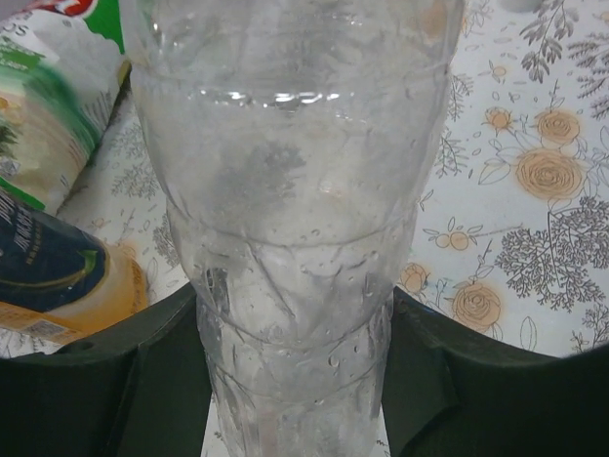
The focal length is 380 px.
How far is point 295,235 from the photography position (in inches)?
2.96

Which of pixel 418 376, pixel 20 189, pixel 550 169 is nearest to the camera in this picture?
pixel 418 376

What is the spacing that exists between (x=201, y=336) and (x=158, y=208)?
0.22m

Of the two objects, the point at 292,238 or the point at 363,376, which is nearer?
the point at 292,238

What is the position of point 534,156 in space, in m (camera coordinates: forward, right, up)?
(0.263, 0.158, 0.049)

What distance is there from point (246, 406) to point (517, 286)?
0.629 ft

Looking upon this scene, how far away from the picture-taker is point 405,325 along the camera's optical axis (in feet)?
0.31

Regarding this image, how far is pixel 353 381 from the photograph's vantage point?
0.10 metres

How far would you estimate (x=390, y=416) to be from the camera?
108 mm

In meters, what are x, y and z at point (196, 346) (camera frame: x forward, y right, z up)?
(0.102, -0.029, -0.032)

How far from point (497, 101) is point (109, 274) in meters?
0.29

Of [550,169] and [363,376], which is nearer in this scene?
[363,376]

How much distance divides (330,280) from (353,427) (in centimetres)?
5.3

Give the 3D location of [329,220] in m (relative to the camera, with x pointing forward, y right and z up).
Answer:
(0.075, 0.005, 0.002)

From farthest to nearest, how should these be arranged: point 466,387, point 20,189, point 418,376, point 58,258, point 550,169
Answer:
1. point 550,169
2. point 20,189
3. point 58,258
4. point 418,376
5. point 466,387

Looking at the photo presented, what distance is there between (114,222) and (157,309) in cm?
23.4

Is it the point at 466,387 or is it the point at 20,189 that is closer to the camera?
the point at 466,387

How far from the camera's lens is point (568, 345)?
21.0 cm

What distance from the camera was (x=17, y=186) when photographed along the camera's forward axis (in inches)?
9.10

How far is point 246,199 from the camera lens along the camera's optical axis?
0.245 ft

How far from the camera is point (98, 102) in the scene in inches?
12.59

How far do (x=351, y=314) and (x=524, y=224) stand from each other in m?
0.21

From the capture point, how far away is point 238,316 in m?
0.08
